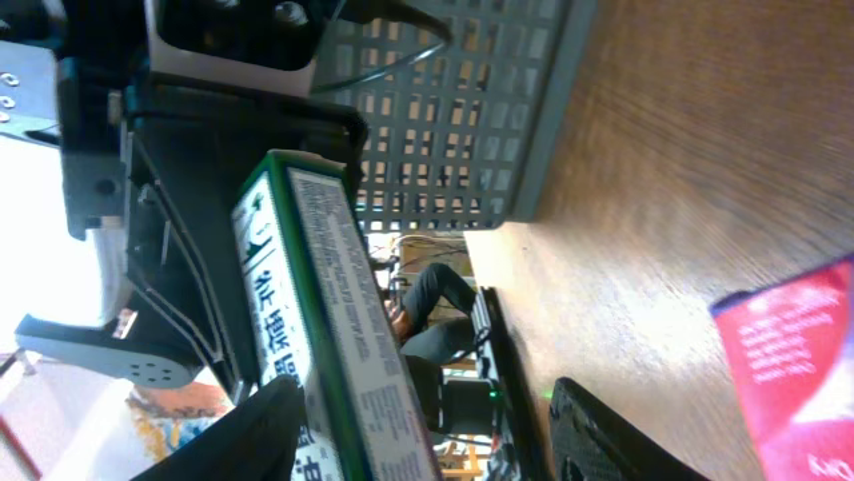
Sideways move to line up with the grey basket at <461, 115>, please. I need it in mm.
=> right 36
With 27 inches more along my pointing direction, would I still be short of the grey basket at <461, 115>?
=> No.
